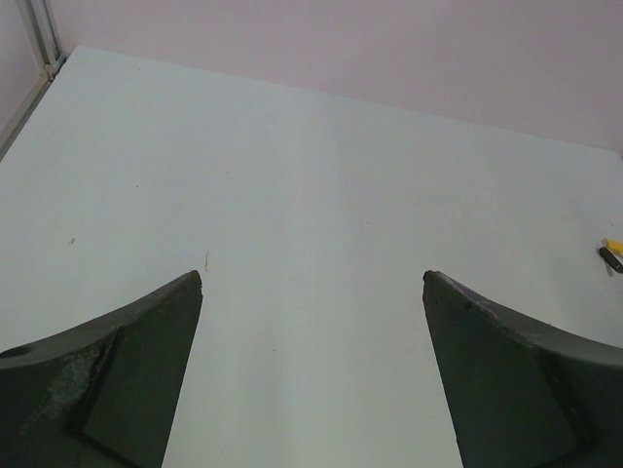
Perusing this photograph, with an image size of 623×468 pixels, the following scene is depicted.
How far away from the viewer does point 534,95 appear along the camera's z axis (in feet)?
2.391

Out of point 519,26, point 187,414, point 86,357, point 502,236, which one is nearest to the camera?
point 86,357

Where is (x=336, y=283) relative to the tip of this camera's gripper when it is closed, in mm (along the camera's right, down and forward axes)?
(28, 38, 308)

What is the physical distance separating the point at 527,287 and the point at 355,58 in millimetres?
461

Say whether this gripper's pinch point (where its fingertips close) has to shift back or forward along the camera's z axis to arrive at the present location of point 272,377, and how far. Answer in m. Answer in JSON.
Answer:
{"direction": "forward", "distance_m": 0.221}

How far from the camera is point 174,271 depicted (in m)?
0.415

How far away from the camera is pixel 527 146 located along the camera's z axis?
30.29 inches

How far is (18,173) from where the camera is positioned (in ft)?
1.456

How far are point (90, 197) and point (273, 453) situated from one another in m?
0.350

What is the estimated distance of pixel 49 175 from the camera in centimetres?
45.2

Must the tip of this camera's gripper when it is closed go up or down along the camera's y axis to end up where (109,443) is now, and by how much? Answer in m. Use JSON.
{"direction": "down", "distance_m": 0.029}

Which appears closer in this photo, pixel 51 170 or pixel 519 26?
pixel 51 170

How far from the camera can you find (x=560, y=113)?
76.6 centimetres

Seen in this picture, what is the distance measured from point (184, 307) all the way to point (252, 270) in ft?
1.021

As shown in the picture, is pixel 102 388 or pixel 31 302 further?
pixel 31 302

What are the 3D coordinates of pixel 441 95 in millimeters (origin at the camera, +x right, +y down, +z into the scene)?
(242, -270, 722)

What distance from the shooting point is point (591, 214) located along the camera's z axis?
682mm

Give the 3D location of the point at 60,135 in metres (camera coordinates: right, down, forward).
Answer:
(-0.334, -0.134, 0.495)

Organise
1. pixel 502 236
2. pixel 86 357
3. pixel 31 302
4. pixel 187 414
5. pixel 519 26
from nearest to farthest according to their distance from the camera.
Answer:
pixel 86 357 < pixel 187 414 < pixel 31 302 < pixel 502 236 < pixel 519 26

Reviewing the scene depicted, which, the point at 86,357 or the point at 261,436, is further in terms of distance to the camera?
the point at 261,436

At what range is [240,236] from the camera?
46.5 cm

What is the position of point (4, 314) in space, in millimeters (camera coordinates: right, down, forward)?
(-286, 71, 347)

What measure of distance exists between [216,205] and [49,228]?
0.601 feet

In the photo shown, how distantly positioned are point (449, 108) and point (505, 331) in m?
0.746

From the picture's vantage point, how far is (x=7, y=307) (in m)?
0.351

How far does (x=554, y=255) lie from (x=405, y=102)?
1.242ft

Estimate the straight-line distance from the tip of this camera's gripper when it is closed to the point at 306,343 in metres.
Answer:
0.269
